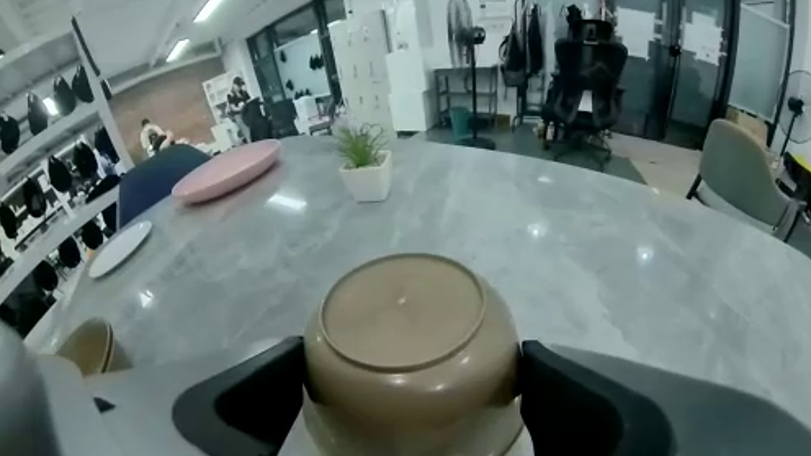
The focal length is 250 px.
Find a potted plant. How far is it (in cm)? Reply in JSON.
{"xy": [365, 170], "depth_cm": 26.0}
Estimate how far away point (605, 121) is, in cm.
149.6
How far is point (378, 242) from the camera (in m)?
0.23
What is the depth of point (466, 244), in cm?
21.2
